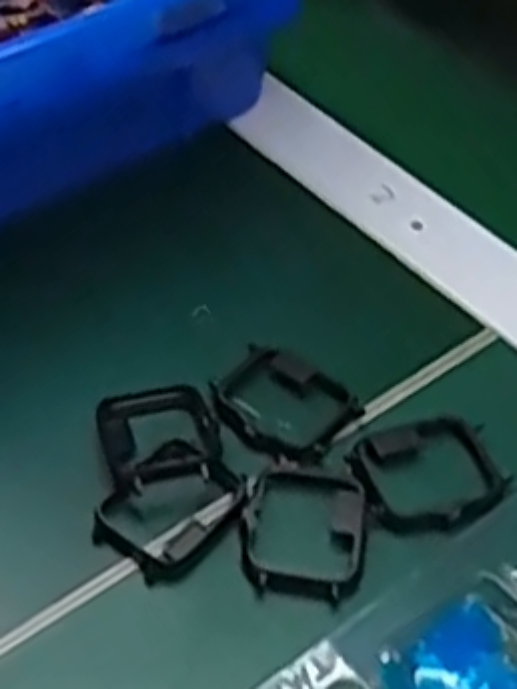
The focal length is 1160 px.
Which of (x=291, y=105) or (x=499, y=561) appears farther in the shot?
(x=291, y=105)

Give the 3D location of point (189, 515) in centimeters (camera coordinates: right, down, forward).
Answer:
(-2.2, 5.5, 37.3)

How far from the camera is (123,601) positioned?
1.156 ft

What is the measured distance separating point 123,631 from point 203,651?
0.026 metres

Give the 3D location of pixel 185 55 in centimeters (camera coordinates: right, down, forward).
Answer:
(-2.8, -11.2, 44.8)

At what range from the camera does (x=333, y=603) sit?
34.5 cm

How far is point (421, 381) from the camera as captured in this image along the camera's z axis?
416 mm

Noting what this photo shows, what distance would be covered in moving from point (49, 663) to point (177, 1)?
232 millimetres

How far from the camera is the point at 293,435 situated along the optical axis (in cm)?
39.5

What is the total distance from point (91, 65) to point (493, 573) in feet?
0.728

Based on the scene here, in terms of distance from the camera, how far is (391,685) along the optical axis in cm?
33.0

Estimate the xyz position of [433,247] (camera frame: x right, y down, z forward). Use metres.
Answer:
(0.069, -0.039, 0.470)

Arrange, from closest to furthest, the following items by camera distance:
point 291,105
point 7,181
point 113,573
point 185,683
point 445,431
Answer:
point 185,683, point 113,573, point 445,431, point 7,181, point 291,105

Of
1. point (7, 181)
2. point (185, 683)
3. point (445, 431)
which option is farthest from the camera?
point (7, 181)

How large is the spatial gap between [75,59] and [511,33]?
4.502ft

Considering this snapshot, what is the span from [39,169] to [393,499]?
0.186 m

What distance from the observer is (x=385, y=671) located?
1.093 ft

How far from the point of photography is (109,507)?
36.8 cm

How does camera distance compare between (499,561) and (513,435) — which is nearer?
(499,561)

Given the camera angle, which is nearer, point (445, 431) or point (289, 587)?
point (289, 587)

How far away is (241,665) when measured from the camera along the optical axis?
0.327m

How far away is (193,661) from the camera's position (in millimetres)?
330

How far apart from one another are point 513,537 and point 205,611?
9.6cm
